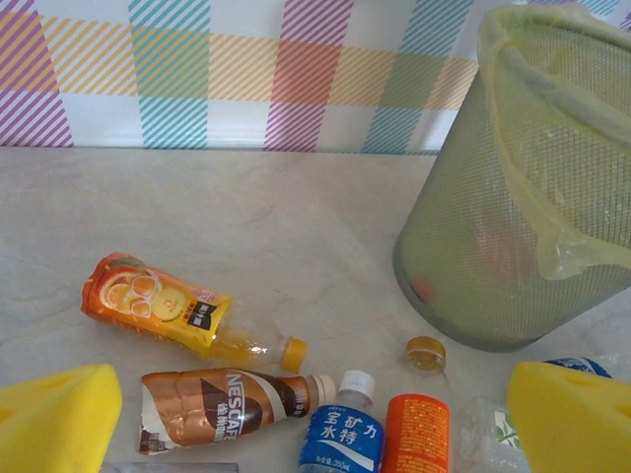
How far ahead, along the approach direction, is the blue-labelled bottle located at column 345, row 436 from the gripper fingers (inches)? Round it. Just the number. 5
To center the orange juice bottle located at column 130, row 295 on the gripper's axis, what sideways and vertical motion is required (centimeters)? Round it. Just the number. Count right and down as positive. -16, 12
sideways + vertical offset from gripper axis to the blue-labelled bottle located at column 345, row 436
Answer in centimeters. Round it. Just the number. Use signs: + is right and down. 3, 19
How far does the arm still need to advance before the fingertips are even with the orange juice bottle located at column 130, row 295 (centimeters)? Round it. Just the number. 21
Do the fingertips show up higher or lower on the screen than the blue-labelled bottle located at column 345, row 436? higher
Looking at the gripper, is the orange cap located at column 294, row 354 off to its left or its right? left
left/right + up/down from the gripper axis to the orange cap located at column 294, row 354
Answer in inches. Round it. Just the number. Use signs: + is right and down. -1, 7
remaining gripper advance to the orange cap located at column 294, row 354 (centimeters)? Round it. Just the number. 20
